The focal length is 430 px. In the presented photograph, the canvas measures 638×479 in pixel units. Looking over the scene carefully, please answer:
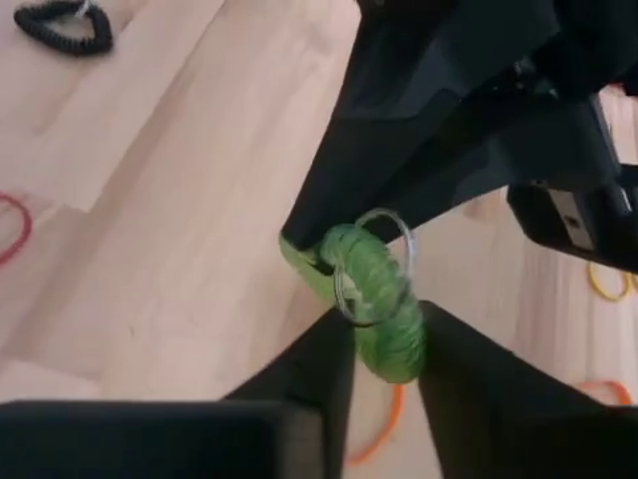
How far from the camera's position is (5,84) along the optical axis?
0.268 meters

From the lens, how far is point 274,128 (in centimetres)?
28.4

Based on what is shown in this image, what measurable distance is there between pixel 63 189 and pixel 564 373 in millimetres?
304

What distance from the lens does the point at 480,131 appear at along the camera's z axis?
11.0cm

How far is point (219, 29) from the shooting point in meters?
0.313

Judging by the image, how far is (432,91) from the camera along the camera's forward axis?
0.097m

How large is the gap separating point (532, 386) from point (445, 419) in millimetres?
24

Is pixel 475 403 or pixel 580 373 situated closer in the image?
pixel 475 403

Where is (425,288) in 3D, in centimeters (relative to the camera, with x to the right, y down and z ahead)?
(6.4, 2.9, 25.1)

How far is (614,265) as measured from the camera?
0.145 metres

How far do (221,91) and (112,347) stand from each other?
17.2 cm

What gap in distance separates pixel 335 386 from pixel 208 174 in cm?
21.5

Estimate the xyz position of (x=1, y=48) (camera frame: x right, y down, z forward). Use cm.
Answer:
(-19.4, -11.7, 27.8)

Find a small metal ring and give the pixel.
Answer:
(368,278)

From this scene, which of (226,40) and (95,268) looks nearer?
(95,268)

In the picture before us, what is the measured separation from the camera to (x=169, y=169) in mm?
260

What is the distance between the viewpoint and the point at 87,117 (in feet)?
0.874

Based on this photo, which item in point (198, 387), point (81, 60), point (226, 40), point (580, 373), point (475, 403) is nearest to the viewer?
point (475, 403)
